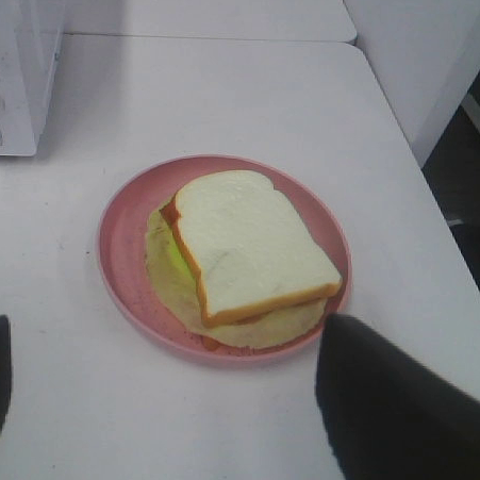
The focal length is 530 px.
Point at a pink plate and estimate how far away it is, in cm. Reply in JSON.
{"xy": [126, 216], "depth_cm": 47.5}
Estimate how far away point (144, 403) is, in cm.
38.3
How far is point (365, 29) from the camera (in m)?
0.705
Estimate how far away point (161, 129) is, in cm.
57.7
